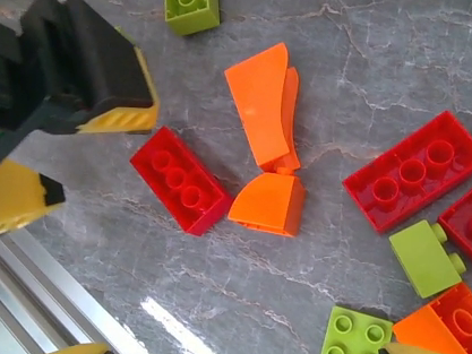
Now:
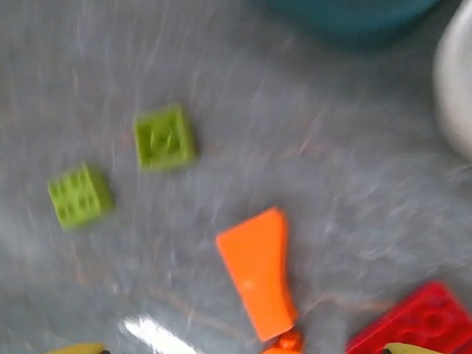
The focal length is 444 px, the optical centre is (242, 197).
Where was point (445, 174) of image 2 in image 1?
[466, 26]
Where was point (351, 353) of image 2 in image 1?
[349, 186]
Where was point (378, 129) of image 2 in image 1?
out of view
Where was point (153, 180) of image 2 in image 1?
[178, 45]
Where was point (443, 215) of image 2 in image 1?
[461, 65]
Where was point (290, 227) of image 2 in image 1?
[302, 82]
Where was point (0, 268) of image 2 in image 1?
hidden
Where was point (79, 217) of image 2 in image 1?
hidden
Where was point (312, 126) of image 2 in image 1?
out of view
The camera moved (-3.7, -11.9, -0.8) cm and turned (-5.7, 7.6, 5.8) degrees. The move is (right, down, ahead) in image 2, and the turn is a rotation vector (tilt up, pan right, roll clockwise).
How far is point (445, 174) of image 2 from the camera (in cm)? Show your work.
Same point in image 1: (466, 26)
Lens distortion: small
With the camera's turn undone = (466, 26) rotated by (5.7, -7.6, -5.8) degrees = (385, -35)
Parallax in y = -35 - 174 = -209 px
Pixels from centre = -35 - 197 = -232 px
Depth = (focal length × move down - pixels from centre × move ahead) / parallax = (444 × (-11.9) - (-232) × (-0.8)) / (-209) = (-5283.6 - 185.6) / (-209) = -5469.2 / (-209) = 26.2 cm
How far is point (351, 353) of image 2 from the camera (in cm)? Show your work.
Same point in image 1: (349, 186)
Lens distortion: small
With the camera's turn undone = (349, 186) rotated by (5.7, -7.6, -5.8) degrees = (285, 135)
Parallax in y = 135 - 353 = -218 px
Pixels from centre = 135 - 197 = -62 px
Depth = (focal length × move down - pixels from centre × move ahead) / parallax = (444 × (-11.9) - (-62) × (-0.8)) / (-218) = (-5283.6 - 49.6) / (-218) = -5333.2 / (-218) = 24.5 cm
